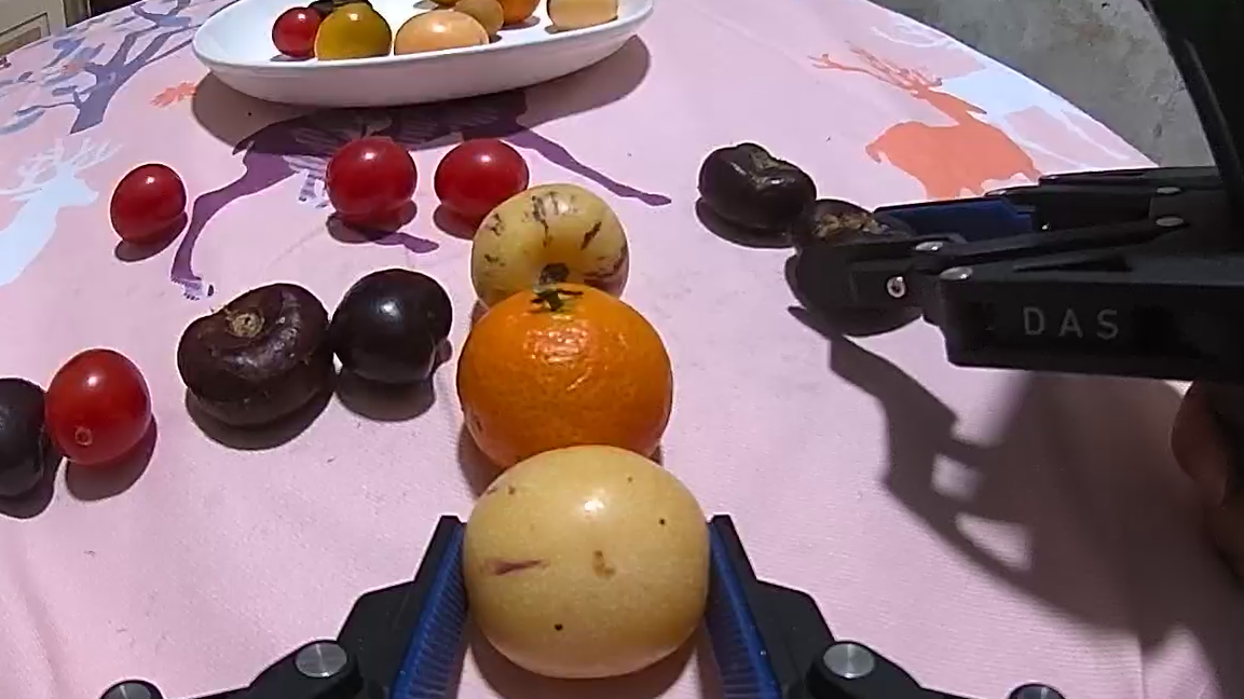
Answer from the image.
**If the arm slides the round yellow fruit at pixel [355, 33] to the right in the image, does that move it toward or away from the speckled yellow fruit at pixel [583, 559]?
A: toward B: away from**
A

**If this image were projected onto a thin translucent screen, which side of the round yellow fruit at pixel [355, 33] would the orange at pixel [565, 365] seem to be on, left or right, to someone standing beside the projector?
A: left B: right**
B

